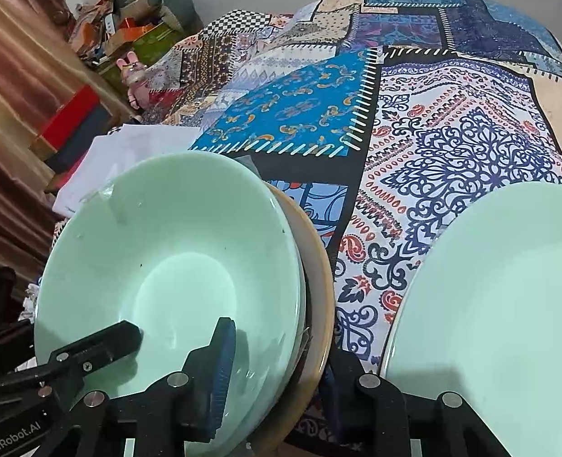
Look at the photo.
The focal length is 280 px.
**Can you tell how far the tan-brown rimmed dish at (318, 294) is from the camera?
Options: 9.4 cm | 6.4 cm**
9.4 cm

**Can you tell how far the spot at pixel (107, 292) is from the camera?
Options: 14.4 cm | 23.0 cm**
14.4 cm

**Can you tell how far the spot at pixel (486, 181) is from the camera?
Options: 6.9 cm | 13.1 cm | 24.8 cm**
13.1 cm

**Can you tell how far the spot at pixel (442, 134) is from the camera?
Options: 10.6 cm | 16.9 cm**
16.9 cm

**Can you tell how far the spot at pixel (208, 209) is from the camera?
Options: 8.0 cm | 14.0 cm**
14.0 cm

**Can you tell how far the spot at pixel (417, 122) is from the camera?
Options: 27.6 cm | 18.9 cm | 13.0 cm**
18.9 cm

